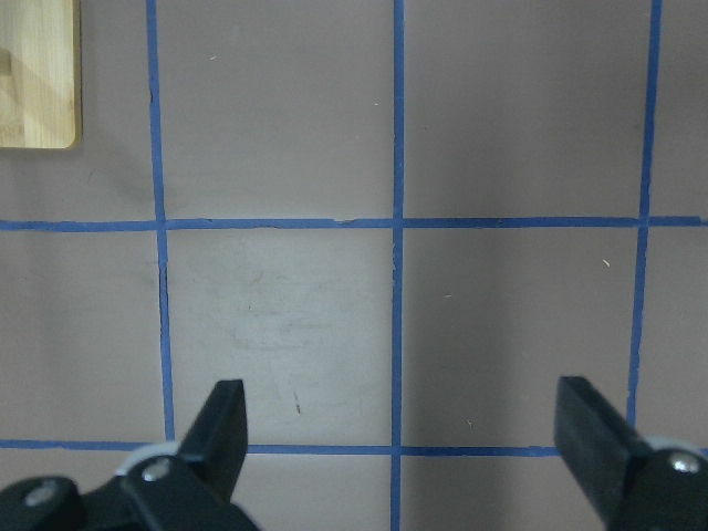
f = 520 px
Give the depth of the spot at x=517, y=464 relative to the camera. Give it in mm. 538 mm
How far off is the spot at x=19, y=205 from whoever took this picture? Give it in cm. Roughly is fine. 52 cm
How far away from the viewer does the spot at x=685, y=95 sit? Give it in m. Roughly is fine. 0.49 m
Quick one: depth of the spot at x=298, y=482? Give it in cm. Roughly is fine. 55 cm
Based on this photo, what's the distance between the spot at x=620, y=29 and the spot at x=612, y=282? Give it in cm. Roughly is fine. 24 cm
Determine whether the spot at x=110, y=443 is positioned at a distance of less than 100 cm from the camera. yep
